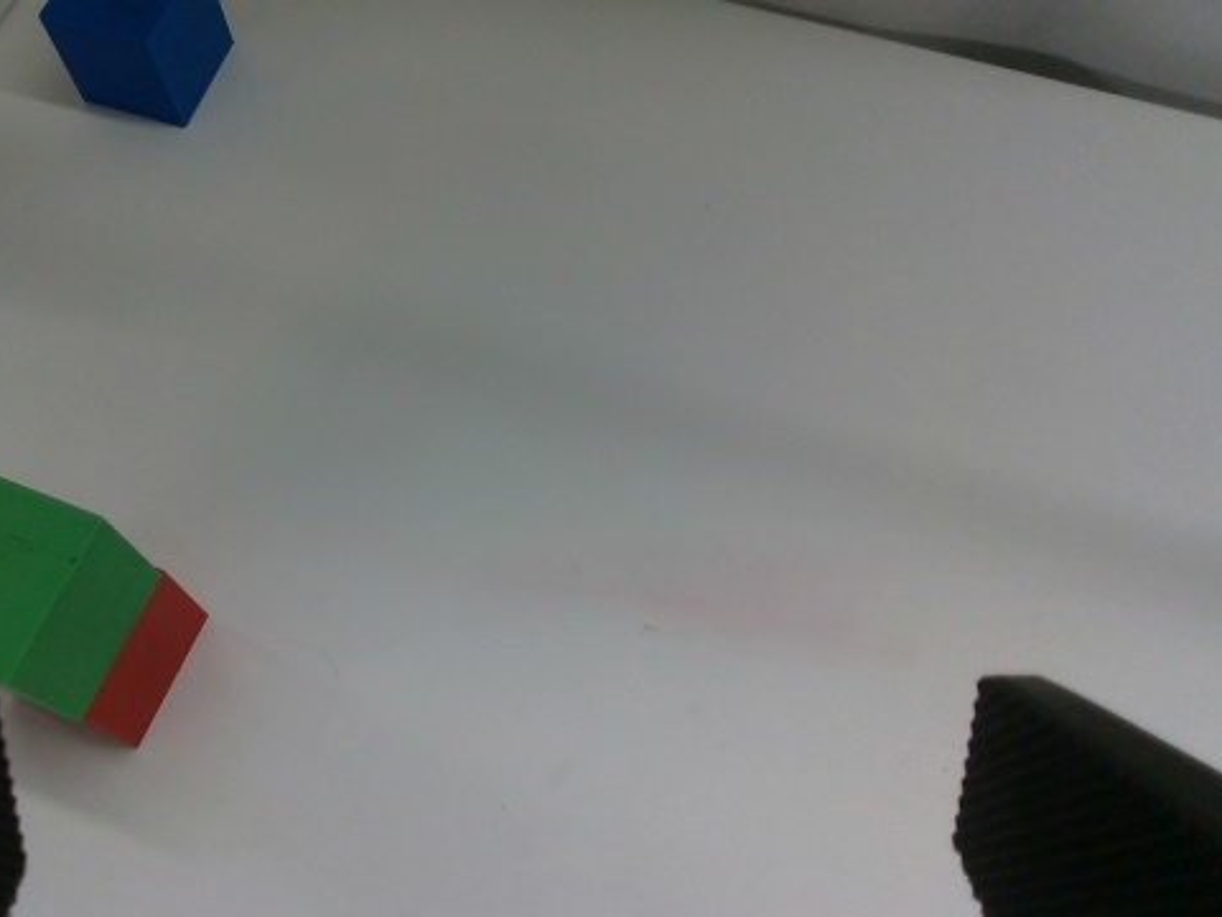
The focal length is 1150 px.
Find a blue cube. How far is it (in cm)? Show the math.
Location: (141, 49)
Edges: (64, 63), (220, 63)
Size in pixels = 220 - 64 = 156 px
Real size ≈ 6.5 cm
Depth = focal length · real size / size in pixels = 1150 · 6.5 / 156 = 47.9 cm
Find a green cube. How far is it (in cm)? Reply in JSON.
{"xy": [11, 587], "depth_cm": 30.6}
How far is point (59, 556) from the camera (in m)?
0.309
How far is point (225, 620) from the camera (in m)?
0.407
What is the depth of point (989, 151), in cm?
46.0
